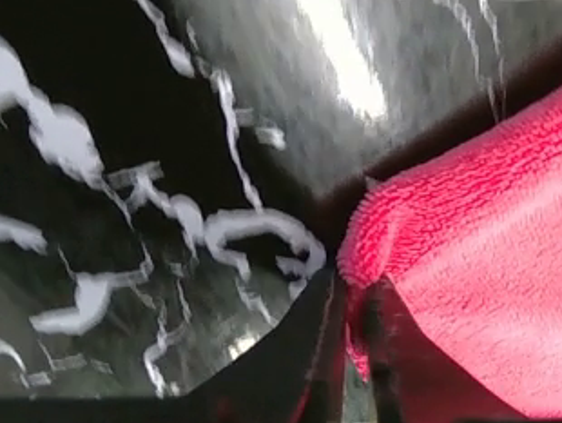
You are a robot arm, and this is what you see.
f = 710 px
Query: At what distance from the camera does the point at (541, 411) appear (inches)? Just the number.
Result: 8
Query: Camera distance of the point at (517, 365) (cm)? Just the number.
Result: 18
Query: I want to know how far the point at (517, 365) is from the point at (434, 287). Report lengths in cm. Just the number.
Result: 4
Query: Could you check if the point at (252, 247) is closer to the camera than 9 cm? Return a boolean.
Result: False
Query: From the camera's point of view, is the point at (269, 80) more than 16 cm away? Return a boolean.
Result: False
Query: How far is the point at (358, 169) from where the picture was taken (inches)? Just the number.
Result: 5
